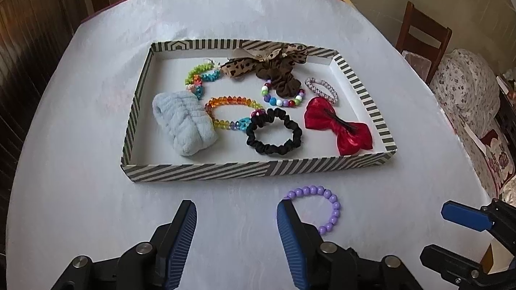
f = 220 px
In Hebrew reading order, which of the red bow seen at (353, 136) or the pale blue scrunchie seen at (180, 113) would be read first? Answer in JSON.
Answer:
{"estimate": "the red bow"}
If image x increased to the left instead, would the x of the black scrunchie seen at (262, 118) minus the x of the red bow seen at (353, 136) be negative or positive? Answer in JSON.
Answer:
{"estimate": "positive"}
If the picture were rotated 90 degrees to the left, would the black scrunchie seen at (262, 118) sit below or above the pale blue scrunchie seen at (180, 113)? Answer in JSON.
Answer:
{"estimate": "above"}
